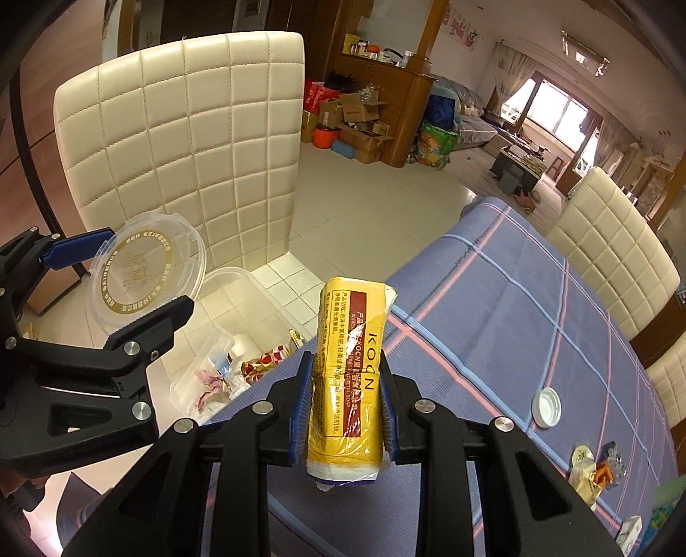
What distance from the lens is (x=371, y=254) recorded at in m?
1.395

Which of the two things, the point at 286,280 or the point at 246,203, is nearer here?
the point at 246,203

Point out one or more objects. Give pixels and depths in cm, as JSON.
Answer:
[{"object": "bin", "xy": [240, 317], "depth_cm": 52.6}, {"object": "cream quilted chair", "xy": [185, 142], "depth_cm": 28.4}]

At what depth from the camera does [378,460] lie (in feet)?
0.259

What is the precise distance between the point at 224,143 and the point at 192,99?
0.097 m

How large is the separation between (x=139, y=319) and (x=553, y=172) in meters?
6.269

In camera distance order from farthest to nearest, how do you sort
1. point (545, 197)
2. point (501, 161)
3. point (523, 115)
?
point (523, 115), point (545, 197), point (501, 161)

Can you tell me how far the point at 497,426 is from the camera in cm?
6.3

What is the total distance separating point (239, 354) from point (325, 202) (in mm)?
1315

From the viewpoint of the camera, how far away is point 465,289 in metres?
0.258

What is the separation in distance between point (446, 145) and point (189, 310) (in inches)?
104.53

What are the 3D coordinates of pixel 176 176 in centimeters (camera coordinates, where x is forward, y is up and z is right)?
(30.9, 17.2, -25.0)

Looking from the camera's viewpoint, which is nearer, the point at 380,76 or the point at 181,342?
the point at 181,342

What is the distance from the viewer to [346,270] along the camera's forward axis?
1.300m

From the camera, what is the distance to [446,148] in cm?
213.3

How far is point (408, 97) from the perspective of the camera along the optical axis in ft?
5.243

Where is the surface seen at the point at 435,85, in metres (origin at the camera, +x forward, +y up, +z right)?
(1.844, 1.975, 0.892)

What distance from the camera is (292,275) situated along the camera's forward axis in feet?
2.031
